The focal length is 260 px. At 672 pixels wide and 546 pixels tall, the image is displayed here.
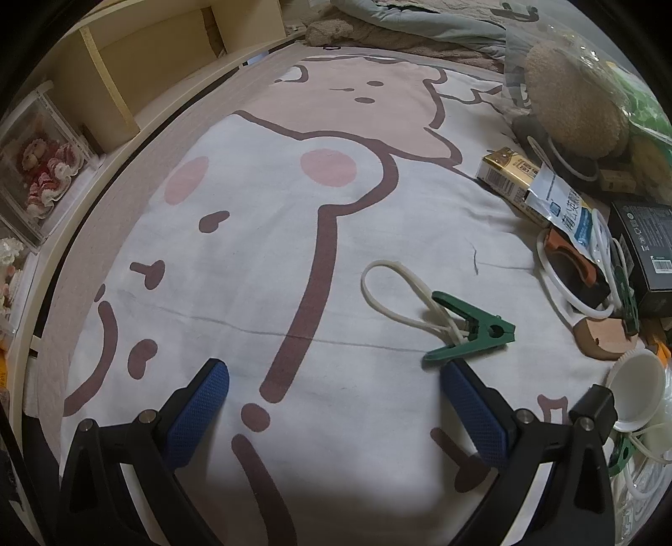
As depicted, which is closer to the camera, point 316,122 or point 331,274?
point 331,274

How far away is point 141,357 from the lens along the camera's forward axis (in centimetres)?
10.6

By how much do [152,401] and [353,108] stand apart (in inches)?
12.24

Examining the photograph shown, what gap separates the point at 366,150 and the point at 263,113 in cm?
12.0

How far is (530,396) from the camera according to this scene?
0.311 feet

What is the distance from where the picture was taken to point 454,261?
139 mm

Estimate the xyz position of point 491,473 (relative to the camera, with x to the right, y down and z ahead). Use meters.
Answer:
(0.072, 0.084, 0.078)

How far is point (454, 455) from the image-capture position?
87mm

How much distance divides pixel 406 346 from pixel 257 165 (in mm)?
164

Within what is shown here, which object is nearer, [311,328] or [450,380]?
[450,380]

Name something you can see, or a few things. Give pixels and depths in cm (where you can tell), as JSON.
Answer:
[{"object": "tan plush ball", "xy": [576, 105]}, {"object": "grey blanket", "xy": [420, 21]}, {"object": "cartoon-print bedsheet", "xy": [251, 251], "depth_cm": 14.0}, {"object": "green clamp", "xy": [473, 331], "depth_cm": 11.0}, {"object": "blue-and-white sachet", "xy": [566, 209]}, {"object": "white cup", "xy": [638, 390]}]

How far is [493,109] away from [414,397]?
397mm

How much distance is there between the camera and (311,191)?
165mm

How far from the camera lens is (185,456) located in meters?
0.062

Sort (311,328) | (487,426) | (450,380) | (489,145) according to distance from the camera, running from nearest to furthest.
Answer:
(487,426) < (450,380) < (311,328) < (489,145)

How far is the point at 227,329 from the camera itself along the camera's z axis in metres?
0.116

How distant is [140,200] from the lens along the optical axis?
0.666ft

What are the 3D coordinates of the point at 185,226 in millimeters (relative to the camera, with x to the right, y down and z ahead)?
(-98, -41, 147)
